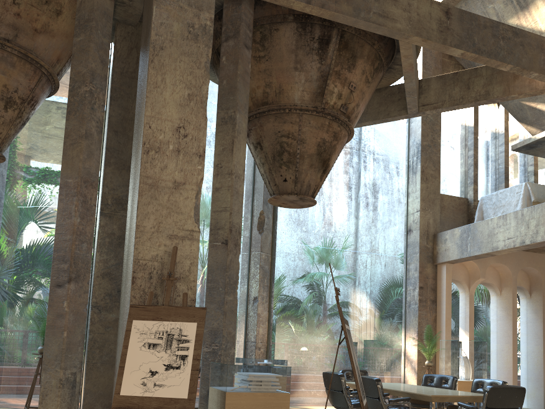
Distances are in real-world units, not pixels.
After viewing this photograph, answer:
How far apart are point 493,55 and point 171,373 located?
6949mm

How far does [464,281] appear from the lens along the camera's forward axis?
12.9 meters

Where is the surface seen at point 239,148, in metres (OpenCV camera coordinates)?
(-0.44, -0.73, 7.48)

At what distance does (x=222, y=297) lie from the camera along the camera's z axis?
6886mm

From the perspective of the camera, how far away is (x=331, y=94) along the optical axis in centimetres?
878

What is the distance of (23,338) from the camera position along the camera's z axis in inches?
1358

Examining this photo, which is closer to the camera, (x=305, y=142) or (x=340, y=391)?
(x=340, y=391)

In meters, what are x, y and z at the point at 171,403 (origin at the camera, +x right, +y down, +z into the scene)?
(-0.84, 1.63, 4.37)

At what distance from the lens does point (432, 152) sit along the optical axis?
13.3 metres

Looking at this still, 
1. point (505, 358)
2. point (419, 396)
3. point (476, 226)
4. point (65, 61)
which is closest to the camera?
point (419, 396)

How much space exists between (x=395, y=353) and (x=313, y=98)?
44138 millimetres

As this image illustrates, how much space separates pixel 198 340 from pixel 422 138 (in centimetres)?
997

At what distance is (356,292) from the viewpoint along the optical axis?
54083 millimetres

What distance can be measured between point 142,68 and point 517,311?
55.9 meters

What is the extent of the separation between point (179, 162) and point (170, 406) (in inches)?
94.3

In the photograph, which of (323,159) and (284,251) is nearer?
(323,159)

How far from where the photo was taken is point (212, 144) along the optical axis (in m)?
48.2

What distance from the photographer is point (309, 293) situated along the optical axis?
169ft

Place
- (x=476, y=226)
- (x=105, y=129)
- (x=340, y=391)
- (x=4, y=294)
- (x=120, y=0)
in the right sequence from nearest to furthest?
(x=340, y=391) → (x=120, y=0) → (x=105, y=129) → (x=476, y=226) → (x=4, y=294)

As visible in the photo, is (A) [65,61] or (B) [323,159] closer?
(A) [65,61]

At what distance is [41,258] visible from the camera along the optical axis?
37312 millimetres

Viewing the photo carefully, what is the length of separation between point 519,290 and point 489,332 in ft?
18.1

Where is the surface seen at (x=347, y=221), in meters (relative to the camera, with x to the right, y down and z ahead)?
(7.55, 1.71, 55.24)
